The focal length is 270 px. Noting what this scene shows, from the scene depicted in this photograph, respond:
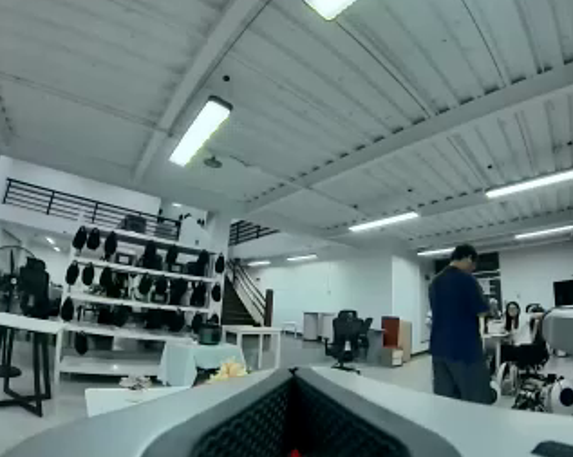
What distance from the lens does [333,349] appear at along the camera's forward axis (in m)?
4.18

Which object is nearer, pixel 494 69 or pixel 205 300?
pixel 494 69

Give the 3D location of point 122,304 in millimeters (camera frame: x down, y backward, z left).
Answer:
(900, -2923, 1971)

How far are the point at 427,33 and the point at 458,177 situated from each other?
7.678ft

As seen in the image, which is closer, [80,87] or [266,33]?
[266,33]

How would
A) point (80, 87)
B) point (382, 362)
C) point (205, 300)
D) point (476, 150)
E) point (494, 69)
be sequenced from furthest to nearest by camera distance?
point (382, 362) → point (205, 300) → point (476, 150) → point (80, 87) → point (494, 69)

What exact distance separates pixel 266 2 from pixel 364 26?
25.49 inches

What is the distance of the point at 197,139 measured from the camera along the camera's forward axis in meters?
2.33

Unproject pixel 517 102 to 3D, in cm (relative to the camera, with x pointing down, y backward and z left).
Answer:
(-102.2, -164.5, -182.8)

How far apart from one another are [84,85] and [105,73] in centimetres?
35.1

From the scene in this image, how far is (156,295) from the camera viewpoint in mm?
3366

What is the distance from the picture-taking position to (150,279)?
3.21 meters

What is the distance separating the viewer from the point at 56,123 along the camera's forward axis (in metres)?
2.61

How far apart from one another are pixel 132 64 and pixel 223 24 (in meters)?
1.02

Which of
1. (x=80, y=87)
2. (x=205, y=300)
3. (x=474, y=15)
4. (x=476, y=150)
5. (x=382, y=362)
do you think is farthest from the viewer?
(x=382, y=362)

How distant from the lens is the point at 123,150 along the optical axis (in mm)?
3240

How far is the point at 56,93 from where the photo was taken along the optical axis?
2074 mm

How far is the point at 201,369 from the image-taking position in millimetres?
2497

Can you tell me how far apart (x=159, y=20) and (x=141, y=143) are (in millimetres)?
1856

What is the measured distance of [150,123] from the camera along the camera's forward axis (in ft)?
8.66

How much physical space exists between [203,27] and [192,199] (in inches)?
117.69

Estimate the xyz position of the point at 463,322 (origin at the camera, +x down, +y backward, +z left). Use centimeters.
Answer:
(60.5, -150.1, -113.6)

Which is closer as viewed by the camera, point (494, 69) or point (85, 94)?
point (494, 69)
